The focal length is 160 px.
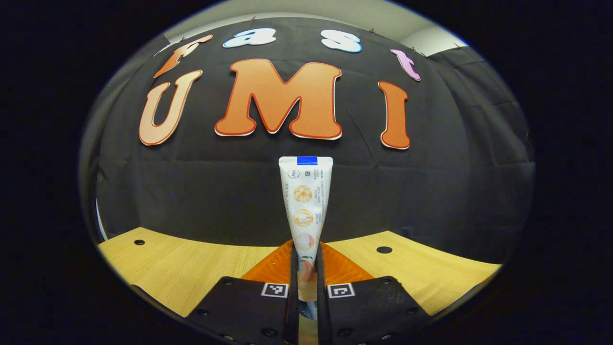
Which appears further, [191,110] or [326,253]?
[191,110]

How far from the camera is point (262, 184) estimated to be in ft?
1.387

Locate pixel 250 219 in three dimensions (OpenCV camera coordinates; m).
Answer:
(-0.164, 0.151, 0.419)

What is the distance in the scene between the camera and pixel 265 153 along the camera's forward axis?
42.1cm

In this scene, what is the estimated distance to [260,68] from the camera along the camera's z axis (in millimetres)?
376

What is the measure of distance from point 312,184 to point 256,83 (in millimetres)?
466

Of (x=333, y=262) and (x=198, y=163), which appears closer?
(x=333, y=262)

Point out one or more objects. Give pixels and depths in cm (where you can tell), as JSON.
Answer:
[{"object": "square black-and-white coded marker", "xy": [275, 290]}, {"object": "toothpaste tube", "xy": [305, 201], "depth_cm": 9.9}]

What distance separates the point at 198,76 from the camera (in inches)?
13.06

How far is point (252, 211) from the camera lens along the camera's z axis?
0.419 metres

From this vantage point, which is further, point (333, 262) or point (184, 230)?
point (184, 230)

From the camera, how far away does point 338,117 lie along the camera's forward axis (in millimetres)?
452

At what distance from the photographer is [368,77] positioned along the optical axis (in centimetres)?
45.8

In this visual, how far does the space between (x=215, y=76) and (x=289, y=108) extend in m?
0.312

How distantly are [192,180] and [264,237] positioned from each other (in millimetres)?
300

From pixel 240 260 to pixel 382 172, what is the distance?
0.584 metres

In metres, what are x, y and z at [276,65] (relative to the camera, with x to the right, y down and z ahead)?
(-0.100, -0.414, 0.385)

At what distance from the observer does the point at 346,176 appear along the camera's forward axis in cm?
47.9
